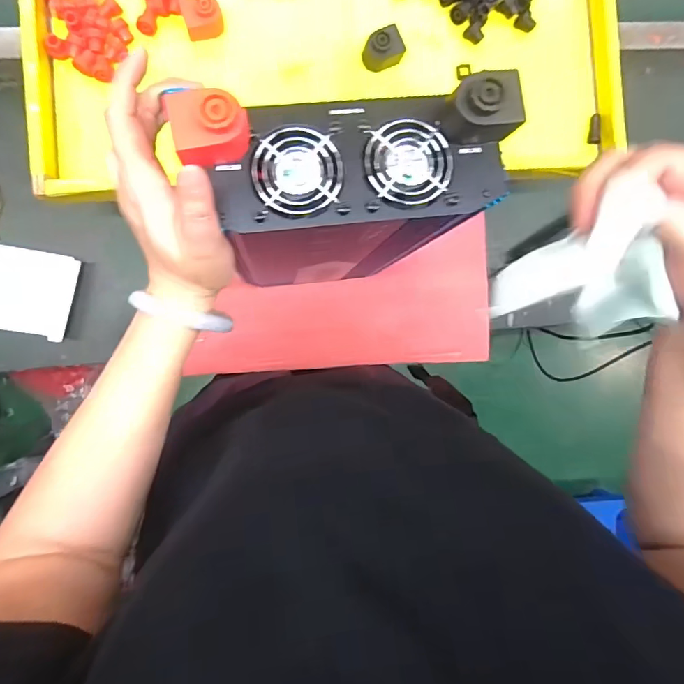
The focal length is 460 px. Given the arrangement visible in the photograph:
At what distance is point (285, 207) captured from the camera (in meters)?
0.27

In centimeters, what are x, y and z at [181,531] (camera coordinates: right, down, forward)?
(-8.1, 9.3, 23.8)

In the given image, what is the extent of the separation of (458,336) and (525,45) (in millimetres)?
360

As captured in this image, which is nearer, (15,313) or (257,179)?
(257,179)

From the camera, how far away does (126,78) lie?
0.23 metres

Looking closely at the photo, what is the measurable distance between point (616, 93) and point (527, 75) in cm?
9.9

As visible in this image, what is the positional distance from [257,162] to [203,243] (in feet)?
0.20

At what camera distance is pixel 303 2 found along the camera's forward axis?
0.49 meters

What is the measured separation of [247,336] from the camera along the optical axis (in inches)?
24.32

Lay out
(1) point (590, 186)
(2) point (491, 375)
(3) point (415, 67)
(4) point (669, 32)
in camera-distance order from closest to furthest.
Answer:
(1) point (590, 186), (3) point (415, 67), (4) point (669, 32), (2) point (491, 375)

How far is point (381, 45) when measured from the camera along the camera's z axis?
0.45 metres

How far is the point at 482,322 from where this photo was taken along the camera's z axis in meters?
0.64

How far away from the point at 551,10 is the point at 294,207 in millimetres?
447

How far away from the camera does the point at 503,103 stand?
0.25 meters

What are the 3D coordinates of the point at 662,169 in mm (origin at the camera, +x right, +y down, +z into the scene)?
(157, -86, 225)

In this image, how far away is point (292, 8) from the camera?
0.49 metres

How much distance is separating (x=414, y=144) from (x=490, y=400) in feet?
4.07

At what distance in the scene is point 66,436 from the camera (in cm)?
31.6

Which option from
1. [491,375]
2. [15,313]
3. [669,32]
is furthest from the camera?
[491,375]

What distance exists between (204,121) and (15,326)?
46.8 centimetres

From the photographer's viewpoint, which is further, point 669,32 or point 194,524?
point 669,32

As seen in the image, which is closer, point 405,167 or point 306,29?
point 405,167

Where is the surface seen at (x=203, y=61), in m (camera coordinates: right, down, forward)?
(-0.152, -0.309, 0.472)
